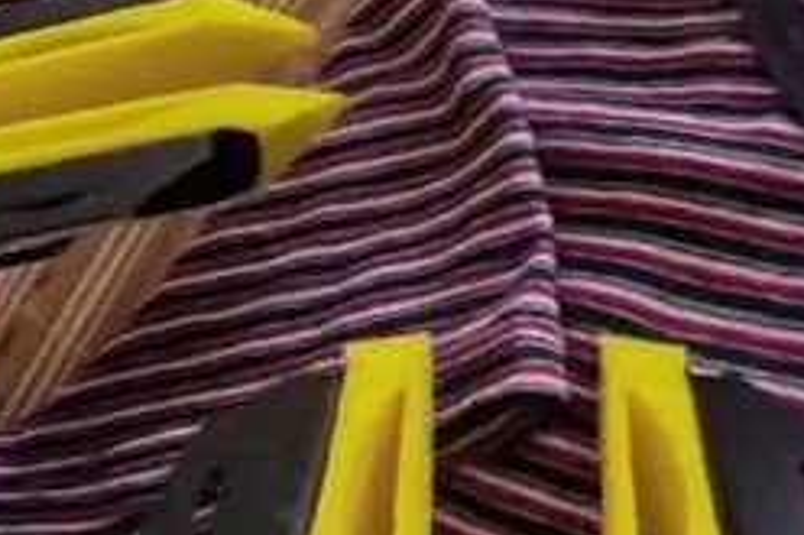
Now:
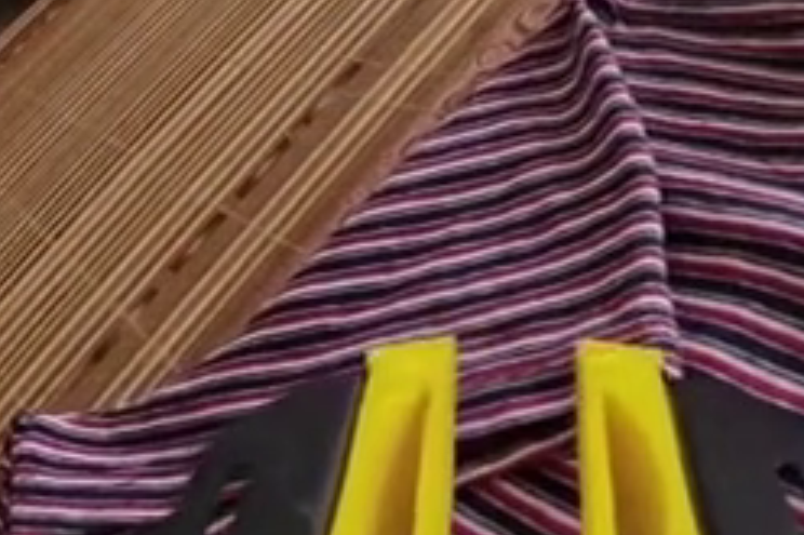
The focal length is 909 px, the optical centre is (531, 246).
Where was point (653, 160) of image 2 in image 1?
[536, 96]
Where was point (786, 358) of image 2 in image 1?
[696, 289]
